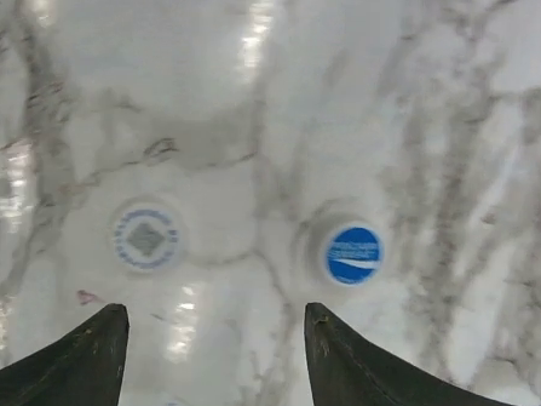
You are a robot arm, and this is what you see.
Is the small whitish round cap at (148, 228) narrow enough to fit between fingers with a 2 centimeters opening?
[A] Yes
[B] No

B

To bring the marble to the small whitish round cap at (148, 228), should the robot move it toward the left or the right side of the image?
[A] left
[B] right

B

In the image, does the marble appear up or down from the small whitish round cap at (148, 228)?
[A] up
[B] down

A

